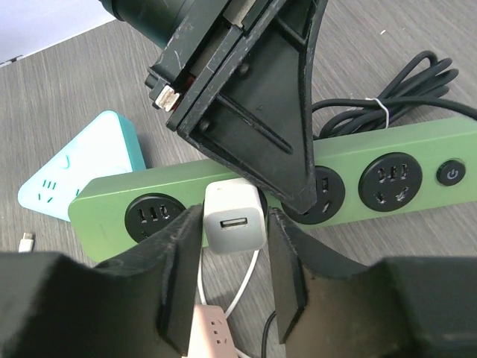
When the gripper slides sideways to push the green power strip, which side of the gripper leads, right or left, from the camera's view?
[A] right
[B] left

[A] right

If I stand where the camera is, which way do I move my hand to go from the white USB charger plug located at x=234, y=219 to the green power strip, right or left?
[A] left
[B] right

[B] right

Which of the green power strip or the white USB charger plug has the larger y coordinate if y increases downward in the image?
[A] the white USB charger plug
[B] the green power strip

[A] the white USB charger plug

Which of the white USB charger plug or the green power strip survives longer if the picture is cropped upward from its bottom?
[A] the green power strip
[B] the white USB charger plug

[A] the green power strip

